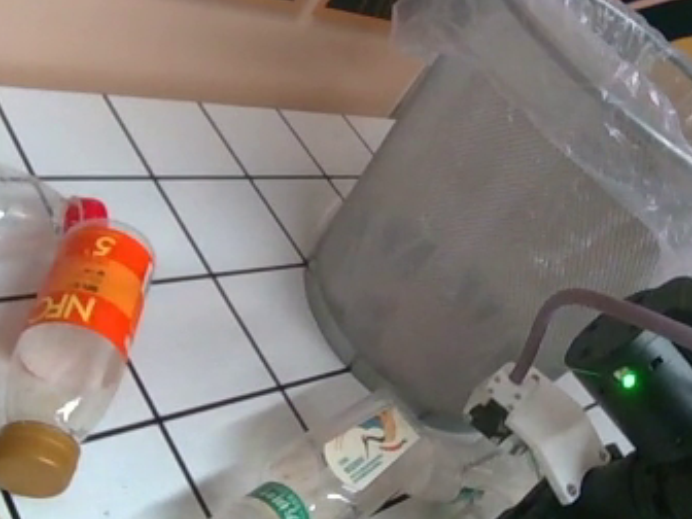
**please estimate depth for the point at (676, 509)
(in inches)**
About 15.2 in.

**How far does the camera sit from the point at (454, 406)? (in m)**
About 0.604 m.

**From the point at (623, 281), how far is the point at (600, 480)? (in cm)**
About 12.8 cm.

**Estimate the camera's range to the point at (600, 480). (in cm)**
About 42.3 cm.

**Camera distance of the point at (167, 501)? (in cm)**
About 44.8 cm.

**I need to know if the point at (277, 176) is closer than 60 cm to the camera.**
Nope.

